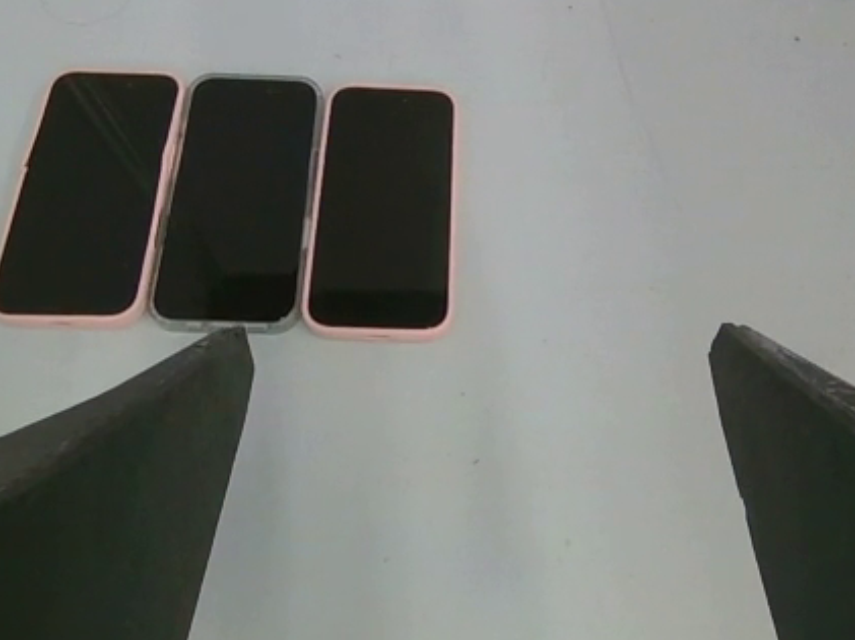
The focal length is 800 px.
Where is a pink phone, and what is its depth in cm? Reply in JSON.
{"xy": [74, 263], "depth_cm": 39.0}
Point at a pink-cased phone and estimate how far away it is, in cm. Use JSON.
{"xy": [133, 313], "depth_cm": 38.1}
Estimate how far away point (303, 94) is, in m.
0.449
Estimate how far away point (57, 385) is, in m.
0.372
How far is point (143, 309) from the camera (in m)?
0.385
